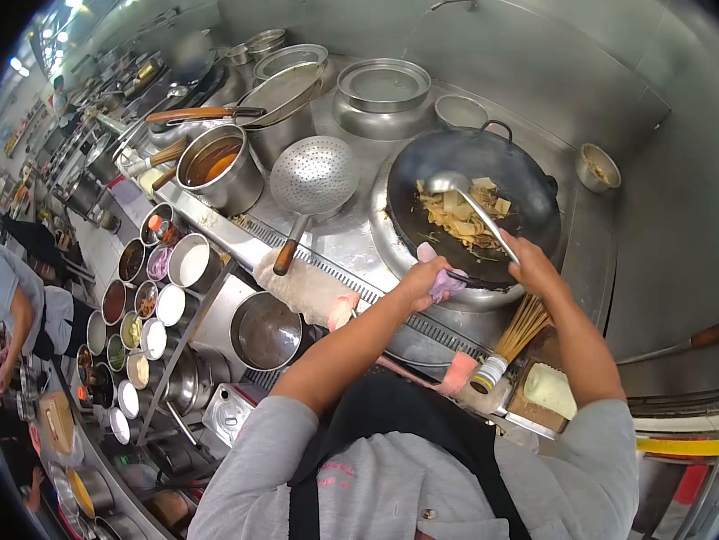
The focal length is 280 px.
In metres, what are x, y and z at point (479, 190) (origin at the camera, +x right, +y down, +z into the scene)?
(0.318, -0.214, 0.669)

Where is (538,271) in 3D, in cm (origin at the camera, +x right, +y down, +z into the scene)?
(30.0, 0.2, 39.6)

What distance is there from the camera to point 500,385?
1.760ft

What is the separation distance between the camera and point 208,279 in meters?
0.714

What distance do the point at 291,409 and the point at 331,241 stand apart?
51.6cm

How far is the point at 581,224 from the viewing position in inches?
25.82

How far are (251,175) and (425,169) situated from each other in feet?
1.646

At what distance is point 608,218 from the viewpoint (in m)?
0.645

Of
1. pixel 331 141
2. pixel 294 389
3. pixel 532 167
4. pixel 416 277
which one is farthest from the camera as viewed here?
pixel 331 141

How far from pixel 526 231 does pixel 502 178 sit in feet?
0.561

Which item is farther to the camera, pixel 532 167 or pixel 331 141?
pixel 331 141

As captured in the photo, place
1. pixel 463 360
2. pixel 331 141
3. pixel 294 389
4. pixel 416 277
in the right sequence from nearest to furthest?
1. pixel 294 389
2. pixel 416 277
3. pixel 463 360
4. pixel 331 141

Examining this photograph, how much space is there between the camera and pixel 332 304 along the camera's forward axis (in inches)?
24.86

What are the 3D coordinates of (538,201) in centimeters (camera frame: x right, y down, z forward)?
(46.8, -18.4, 60.2)

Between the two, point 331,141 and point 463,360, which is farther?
point 331,141

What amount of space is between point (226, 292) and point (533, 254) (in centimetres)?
133.7

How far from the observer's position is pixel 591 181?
664 mm

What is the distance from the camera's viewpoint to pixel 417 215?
2.102ft

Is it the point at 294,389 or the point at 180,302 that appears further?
the point at 180,302

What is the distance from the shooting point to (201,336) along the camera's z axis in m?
1.206

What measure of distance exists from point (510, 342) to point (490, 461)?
1.312 ft

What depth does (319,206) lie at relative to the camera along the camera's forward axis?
73.7cm

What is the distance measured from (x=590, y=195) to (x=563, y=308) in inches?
26.05
